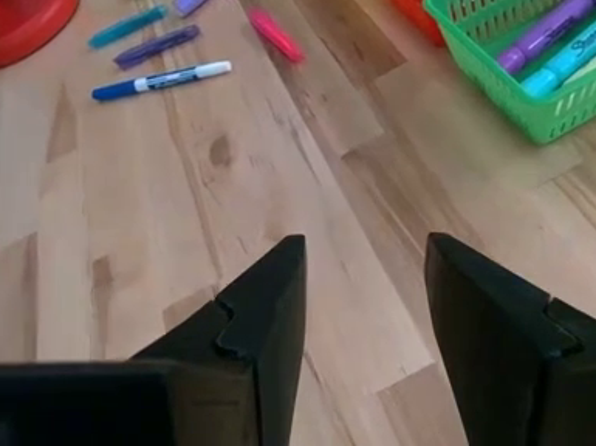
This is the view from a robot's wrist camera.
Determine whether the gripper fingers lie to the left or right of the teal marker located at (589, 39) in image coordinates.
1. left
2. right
1
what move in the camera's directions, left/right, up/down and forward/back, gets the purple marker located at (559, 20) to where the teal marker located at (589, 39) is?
0.9 centimeters to the right, 1.7 centimeters down, 1.9 centimeters back.
